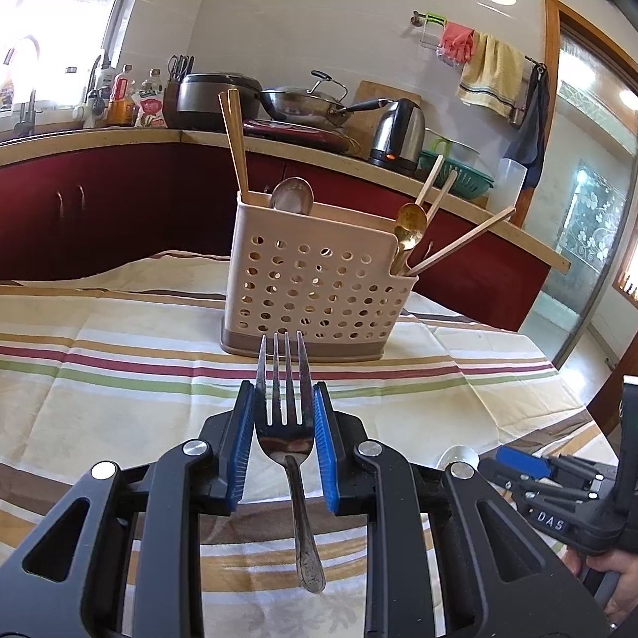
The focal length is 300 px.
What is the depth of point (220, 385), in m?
0.254
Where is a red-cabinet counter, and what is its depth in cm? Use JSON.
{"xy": [88, 196], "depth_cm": 55.0}
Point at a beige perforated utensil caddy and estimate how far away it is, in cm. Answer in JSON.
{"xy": [308, 289], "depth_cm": 25.9}
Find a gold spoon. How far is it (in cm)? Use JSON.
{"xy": [409, 228], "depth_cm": 28.3}
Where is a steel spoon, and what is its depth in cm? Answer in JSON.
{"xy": [292, 196], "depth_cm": 25.3}
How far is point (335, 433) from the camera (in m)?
0.084
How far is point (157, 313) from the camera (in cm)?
31.5
